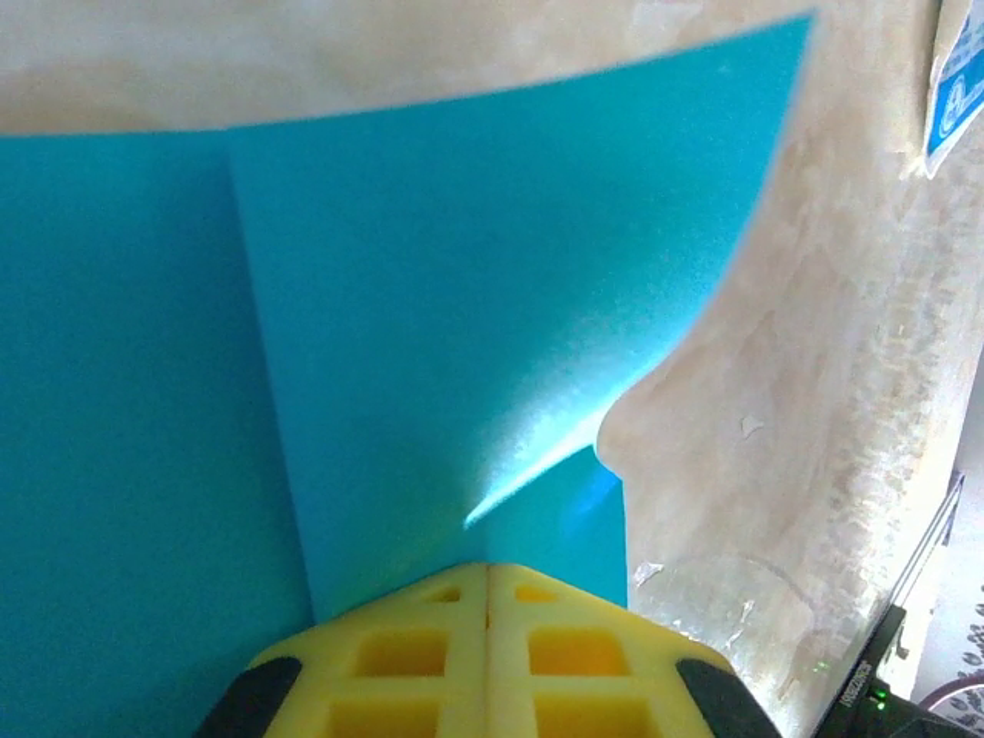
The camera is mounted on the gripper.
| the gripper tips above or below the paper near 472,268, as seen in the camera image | Below. |
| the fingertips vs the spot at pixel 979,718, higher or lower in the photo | Higher. |
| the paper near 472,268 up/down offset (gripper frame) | 5 cm up. |
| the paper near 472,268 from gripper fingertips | 5 cm. |
